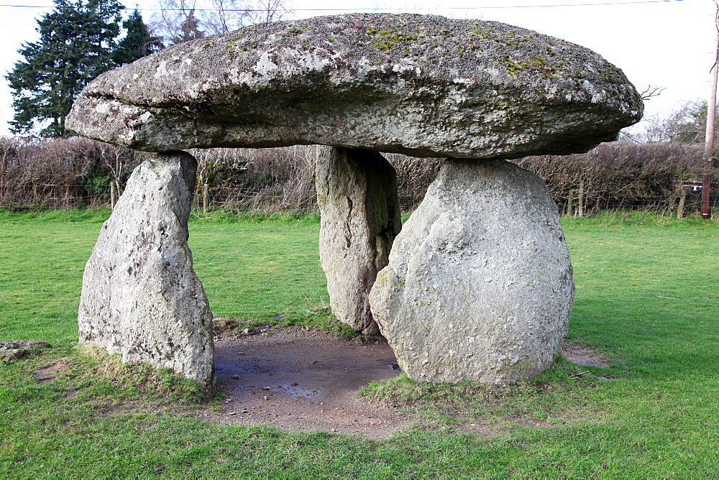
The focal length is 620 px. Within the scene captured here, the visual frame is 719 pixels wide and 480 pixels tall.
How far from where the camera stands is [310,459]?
445 centimetres

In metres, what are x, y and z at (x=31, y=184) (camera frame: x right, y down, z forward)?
(-10.43, -1.77, 19.78)

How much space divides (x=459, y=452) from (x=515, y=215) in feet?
7.80

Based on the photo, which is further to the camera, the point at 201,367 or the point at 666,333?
the point at 666,333

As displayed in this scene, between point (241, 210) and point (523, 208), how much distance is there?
587 inches

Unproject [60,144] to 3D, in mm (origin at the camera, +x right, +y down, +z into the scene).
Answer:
(-9467, -3042, 19688)

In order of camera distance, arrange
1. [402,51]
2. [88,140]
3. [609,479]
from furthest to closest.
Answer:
[88,140]
[402,51]
[609,479]

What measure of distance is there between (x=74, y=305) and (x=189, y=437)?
573 centimetres

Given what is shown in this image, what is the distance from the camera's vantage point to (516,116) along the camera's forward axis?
5.30 m

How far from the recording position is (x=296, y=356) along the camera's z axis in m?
7.41

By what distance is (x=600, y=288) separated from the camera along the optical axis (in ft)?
37.5

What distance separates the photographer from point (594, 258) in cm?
1439

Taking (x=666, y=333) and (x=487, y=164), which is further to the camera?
(x=666, y=333)

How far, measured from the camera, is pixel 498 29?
570 cm

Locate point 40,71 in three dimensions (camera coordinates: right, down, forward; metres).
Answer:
(-14.96, -7.91, 29.16)

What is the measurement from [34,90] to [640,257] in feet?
90.4

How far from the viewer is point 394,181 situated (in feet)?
27.2

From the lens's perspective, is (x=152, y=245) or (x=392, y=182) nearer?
(x=152, y=245)

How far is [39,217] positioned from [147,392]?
16.0m

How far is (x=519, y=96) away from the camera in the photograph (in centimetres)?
512

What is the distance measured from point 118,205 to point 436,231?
324 cm

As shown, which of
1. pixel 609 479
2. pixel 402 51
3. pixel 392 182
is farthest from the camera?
pixel 392 182

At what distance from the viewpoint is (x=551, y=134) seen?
18.0 feet
